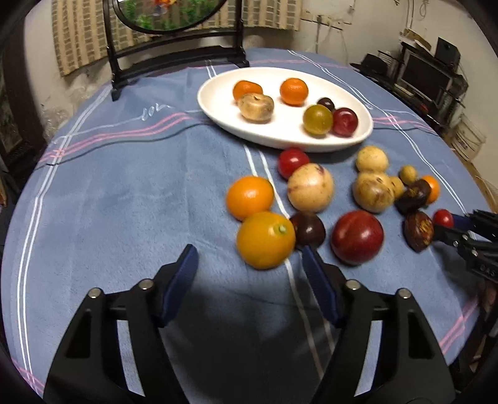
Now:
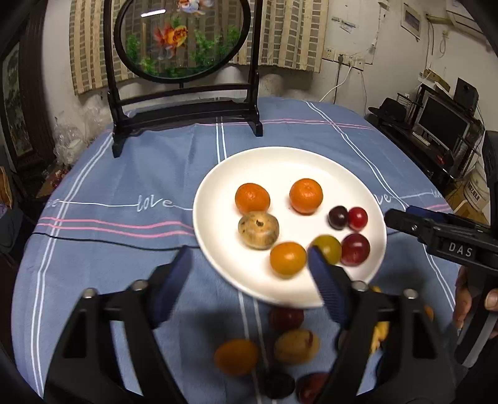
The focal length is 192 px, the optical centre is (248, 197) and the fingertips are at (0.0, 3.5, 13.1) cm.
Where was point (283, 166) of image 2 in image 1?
[271, 77]
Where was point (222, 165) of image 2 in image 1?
[218, 77]
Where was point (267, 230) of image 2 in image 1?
[263, 102]
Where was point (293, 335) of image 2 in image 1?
[303, 168]
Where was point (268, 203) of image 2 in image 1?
[261, 92]
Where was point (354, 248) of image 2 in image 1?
[343, 115]
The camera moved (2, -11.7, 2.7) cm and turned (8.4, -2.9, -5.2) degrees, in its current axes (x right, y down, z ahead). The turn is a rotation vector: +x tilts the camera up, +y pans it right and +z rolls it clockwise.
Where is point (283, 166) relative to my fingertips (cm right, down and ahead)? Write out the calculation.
In image 1: (271, 77)
Lens distortion: too large to triangulate
Estimated depth ≈ 31.5 cm
Right of the camera = (x - centre x) · depth / focal length = (283 - 248) · 31.5 / 192 = 5.7 cm
Down from the camera = (y - centre y) · depth / focal length = (166 - 197) · 31.5 / 192 = -5.1 cm
From the fingertips = (right, down, depth) - fingertips = (5.7, -5.1, 31.5) - (0.0, 3.5, 13.1) = (5.7, -8.6, 18.4) cm
Between the fingers? no
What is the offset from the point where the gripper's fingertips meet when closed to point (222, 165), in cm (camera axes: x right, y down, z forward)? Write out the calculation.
In image 1: (218, 77)
Lens distortion: too large to triangulate
Estimated depth ≈ 27.7 cm
Right of the camera ≈ -3.9 cm
Down from the camera ≈ -4.7 cm
From the fingertips = (right, down, depth) - fingertips = (-3.9, -4.7, 27.7) - (0.0, 3.5, 13.1) = (-3.9, -8.2, 14.6) cm
Between the fingers? no
